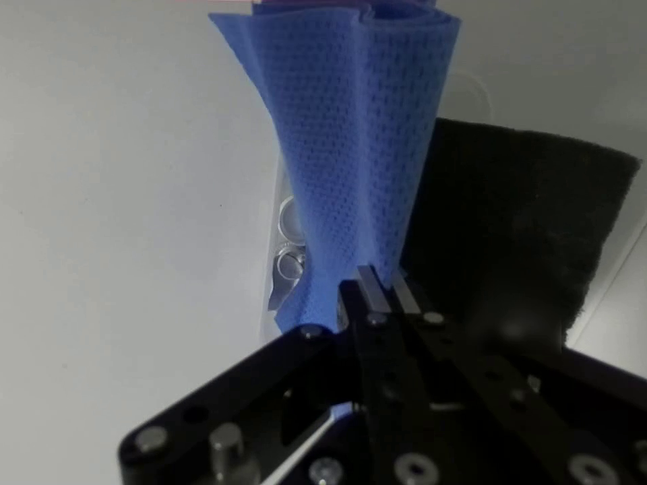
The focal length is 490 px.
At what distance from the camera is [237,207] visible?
0.930 ft

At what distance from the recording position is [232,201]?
0.924ft

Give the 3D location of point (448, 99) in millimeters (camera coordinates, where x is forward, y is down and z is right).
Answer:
(310, -88, 77)

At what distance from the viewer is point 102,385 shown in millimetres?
284

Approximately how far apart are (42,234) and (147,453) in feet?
0.704

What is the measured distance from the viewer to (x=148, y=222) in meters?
0.270

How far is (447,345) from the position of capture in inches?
4.76

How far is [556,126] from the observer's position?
0.337 m

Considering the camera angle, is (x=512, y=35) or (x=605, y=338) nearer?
(x=512, y=35)

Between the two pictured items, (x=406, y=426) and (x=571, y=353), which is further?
(x=571, y=353)

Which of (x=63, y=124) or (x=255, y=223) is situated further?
(x=255, y=223)

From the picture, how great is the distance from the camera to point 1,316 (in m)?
0.257

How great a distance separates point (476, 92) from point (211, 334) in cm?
22.2

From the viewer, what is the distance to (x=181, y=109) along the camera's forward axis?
26.1 cm

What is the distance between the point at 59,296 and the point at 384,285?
198mm

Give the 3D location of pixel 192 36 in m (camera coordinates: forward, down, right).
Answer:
(0.254, -0.108, -0.069)

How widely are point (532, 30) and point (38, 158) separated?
297 millimetres

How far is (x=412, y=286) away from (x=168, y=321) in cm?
18.1

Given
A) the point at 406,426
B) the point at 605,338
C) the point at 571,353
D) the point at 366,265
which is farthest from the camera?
the point at 605,338

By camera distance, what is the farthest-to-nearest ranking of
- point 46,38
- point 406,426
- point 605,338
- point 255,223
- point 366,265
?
point 605,338
point 255,223
point 46,38
point 366,265
point 406,426

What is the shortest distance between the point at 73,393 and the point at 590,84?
1.242 feet

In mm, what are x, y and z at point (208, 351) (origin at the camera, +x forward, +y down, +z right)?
(300, 67, -71)

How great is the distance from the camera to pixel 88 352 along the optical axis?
27.6 centimetres
